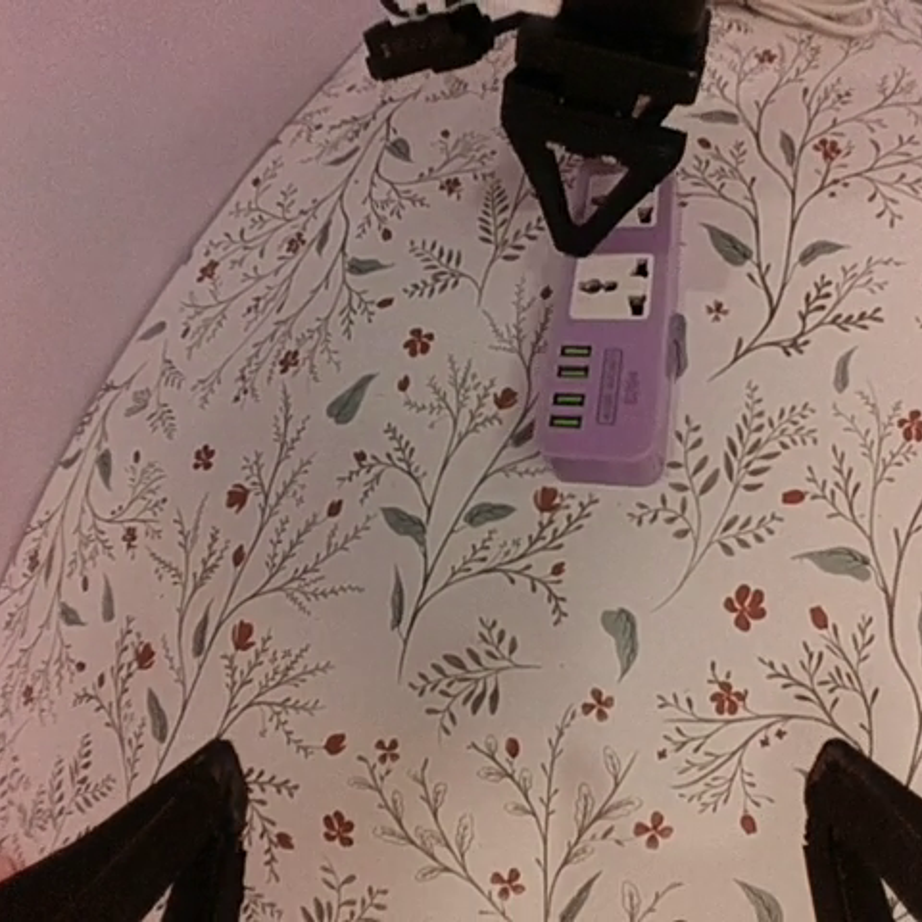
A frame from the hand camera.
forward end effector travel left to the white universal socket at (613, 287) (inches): 8.4
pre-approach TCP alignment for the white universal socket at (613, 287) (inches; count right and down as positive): (1.5, -1.4)
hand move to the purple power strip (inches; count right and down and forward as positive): (1.4, -0.5, 7.4)
